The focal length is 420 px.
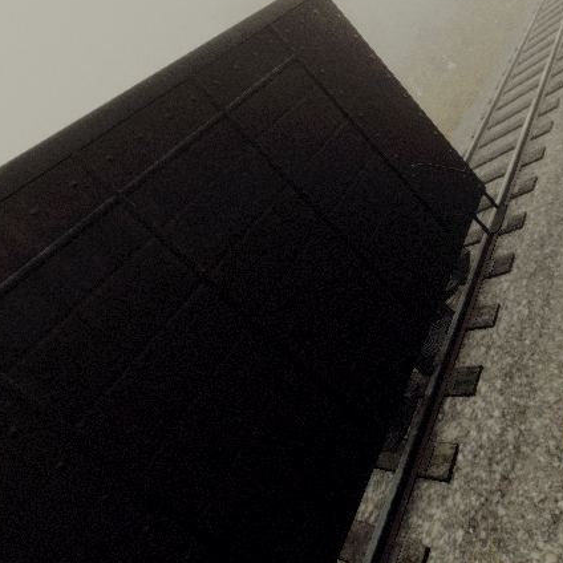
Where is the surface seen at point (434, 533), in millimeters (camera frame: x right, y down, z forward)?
(1494, 2393, 4329)

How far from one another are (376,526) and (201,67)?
4.86m

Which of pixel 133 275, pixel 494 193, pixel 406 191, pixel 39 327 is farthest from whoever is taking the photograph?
pixel 494 193

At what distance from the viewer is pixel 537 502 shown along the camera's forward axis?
3920 millimetres

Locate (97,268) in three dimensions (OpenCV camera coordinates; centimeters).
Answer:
(-127, -11, 303)

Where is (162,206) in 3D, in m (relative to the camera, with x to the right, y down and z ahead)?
(-0.93, -0.61, 3.36)

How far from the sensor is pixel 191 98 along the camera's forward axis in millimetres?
3706

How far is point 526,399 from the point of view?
467cm

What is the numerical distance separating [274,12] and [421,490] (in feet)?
17.9

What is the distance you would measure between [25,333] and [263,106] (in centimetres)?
283

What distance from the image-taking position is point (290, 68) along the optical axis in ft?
14.5

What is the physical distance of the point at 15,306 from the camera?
2751mm

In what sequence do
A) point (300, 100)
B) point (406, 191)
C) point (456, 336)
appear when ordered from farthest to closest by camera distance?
point (456, 336) > point (406, 191) > point (300, 100)

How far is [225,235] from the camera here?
359cm

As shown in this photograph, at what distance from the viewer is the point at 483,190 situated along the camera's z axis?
5.78 metres

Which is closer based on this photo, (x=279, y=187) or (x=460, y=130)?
(x=279, y=187)

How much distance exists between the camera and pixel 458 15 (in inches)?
1197

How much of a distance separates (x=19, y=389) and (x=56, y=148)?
161 centimetres

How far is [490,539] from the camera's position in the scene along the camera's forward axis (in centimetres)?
400

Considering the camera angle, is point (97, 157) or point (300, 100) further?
point (300, 100)

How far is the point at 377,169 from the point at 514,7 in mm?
23329

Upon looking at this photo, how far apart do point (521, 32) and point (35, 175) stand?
63.8ft

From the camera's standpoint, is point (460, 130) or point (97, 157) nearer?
point (97, 157)
